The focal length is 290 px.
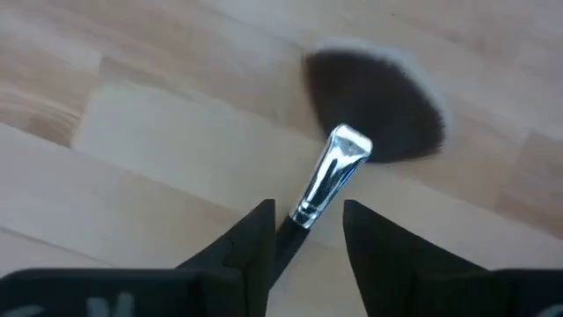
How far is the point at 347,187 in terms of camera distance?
0.426ft

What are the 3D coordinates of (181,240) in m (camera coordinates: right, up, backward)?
(-0.046, -0.037, -0.131)

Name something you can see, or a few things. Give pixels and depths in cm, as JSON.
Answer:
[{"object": "fan brush", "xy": [353, 144], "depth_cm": 12.4}]

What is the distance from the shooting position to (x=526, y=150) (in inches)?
5.24

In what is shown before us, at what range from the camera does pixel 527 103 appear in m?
0.131

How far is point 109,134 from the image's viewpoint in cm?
12.5

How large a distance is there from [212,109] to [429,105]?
9.7 centimetres

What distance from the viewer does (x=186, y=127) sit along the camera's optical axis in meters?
0.126

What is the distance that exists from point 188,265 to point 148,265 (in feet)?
0.289

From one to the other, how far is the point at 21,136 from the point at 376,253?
0.494ft

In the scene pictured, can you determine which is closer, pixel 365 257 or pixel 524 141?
pixel 365 257

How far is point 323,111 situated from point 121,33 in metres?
0.092

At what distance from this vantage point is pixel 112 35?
0.395 ft

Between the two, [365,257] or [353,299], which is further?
[353,299]

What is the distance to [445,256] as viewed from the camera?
6.3 centimetres

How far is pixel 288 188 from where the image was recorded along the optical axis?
0.129 m

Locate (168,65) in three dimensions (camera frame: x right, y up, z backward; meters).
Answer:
(-0.049, 0.041, -0.123)
